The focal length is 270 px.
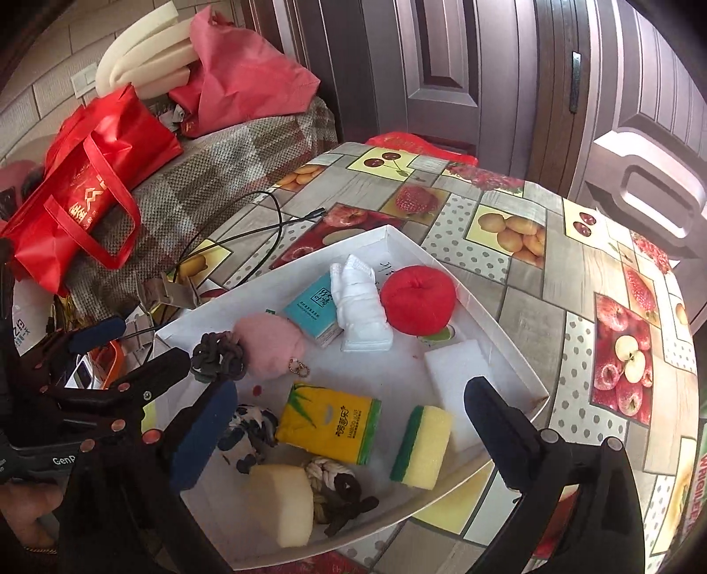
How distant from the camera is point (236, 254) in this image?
0.378m

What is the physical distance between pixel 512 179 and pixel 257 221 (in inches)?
18.69

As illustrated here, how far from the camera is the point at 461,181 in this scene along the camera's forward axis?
0.427 m

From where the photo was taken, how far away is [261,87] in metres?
0.412

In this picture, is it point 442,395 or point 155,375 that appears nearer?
point 155,375

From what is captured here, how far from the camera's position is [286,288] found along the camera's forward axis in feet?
0.983

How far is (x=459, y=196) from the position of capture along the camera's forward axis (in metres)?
0.398

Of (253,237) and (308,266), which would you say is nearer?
(308,266)

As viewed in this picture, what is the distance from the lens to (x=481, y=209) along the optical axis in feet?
1.233

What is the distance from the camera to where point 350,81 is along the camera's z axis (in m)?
0.588

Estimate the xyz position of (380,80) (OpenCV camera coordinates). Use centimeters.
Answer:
(9.3, -66.9, 63.1)

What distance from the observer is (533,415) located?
0.529 feet

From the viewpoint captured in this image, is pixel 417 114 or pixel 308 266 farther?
pixel 417 114

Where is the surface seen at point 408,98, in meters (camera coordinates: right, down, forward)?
(0.173, -0.596, 0.636)

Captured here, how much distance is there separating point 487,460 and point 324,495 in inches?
4.75

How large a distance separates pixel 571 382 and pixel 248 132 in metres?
0.667

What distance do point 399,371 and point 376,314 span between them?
0.057 meters

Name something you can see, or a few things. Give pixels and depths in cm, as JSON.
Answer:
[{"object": "red ball", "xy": [418, 298], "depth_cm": 22.6}, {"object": "white shallow box", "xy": [495, 327], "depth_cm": 21.2}]
